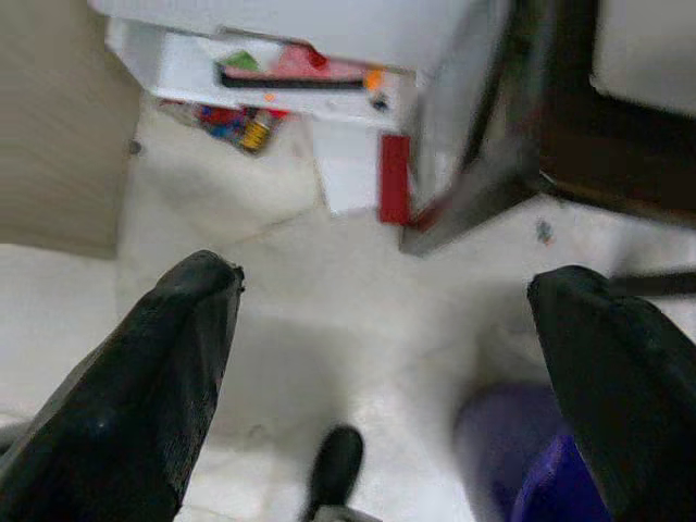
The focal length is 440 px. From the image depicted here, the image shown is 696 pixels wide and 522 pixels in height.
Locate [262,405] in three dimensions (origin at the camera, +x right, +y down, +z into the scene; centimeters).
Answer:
(-12.5, 21.8, 64.4)

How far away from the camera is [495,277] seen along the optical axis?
26.87 inches

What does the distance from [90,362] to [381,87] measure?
0.61m

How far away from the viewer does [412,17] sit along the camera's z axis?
1.378ft

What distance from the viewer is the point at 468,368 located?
0.68 m

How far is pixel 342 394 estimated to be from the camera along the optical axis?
66.3cm

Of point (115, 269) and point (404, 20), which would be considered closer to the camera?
point (404, 20)

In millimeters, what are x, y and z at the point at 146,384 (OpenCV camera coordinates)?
(-28, 18, 60)

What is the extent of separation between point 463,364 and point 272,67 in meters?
0.51

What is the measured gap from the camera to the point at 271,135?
0.66 m

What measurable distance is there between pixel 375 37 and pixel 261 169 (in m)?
0.28

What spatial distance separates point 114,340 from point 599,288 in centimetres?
8.5

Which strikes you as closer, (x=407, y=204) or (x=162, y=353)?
(x=162, y=353)

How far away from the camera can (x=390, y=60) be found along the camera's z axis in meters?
0.51

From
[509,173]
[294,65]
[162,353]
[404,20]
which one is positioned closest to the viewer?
[162,353]

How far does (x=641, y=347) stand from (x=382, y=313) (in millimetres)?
608

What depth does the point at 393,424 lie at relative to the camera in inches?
26.25

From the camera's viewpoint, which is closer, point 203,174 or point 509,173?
point 509,173

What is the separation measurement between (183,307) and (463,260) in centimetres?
64.2

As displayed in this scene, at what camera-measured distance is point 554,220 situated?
0.69 meters

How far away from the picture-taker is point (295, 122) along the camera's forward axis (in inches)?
26.13

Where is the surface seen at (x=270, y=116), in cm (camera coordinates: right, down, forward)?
(-11.5, -20.6, 64.8)

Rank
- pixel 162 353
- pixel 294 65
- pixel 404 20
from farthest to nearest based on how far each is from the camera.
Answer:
pixel 294 65 > pixel 404 20 > pixel 162 353
